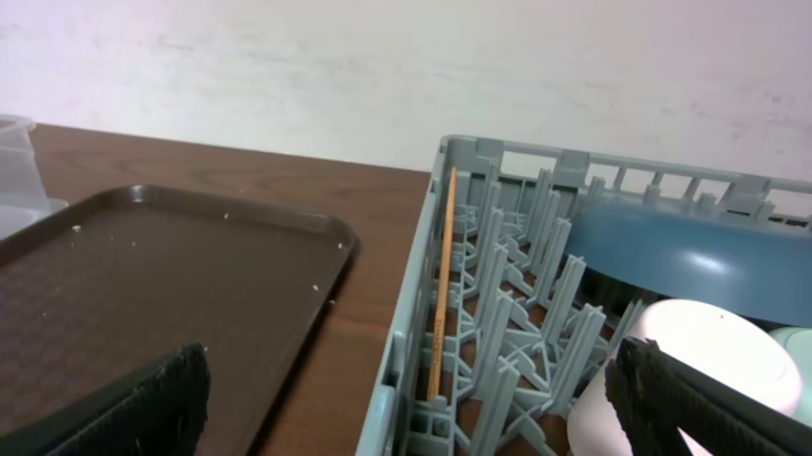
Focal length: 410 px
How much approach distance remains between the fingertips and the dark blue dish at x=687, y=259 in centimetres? ~15.5 cm
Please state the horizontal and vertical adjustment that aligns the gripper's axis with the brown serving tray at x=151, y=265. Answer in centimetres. 23.2 cm to the left, 11.8 cm down
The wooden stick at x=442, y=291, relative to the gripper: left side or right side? right
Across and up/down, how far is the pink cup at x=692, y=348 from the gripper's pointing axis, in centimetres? 11.8 cm to the right, 4.4 cm down
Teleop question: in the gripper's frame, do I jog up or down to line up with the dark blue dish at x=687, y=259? down
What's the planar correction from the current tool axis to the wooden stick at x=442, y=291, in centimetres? 3.0 cm to the right, 11.0 cm down
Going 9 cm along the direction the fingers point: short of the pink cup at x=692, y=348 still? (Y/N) N
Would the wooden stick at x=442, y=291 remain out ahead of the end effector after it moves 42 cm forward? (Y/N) N
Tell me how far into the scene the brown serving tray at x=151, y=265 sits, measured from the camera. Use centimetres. ~37.6 cm
